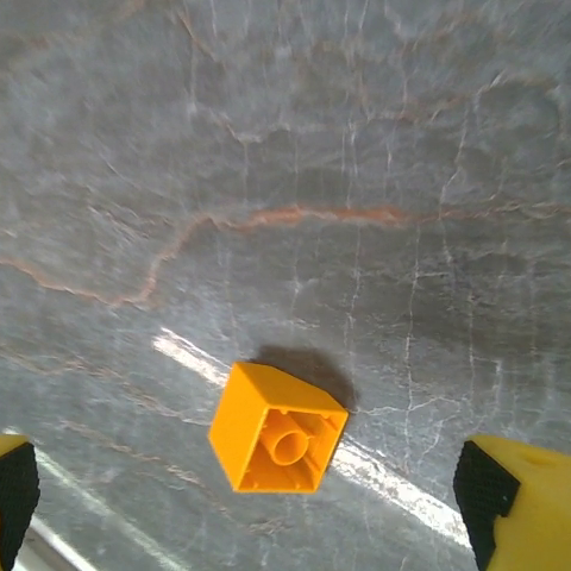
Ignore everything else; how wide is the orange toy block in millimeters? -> 41 millimetres
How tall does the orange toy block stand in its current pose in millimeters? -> 30 millimetres
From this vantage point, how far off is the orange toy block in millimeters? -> 148 millimetres
